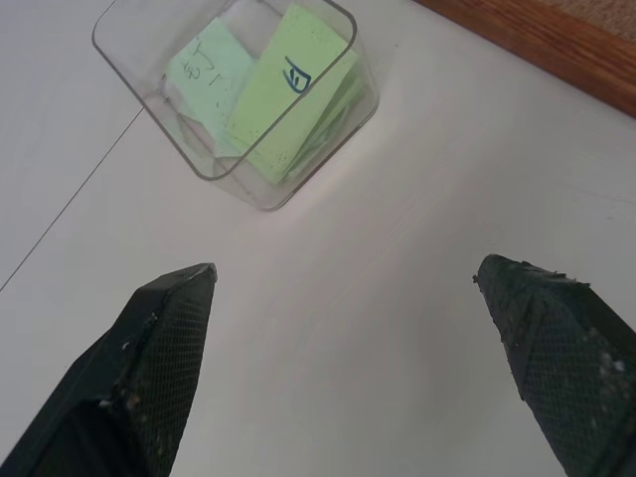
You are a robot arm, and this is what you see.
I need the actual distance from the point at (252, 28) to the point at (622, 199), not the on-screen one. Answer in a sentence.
It's about 237 mm.

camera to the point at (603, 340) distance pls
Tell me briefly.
Roughly 61 mm.

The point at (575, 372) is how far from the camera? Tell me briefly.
Roughly 66 mm from the viewpoint.

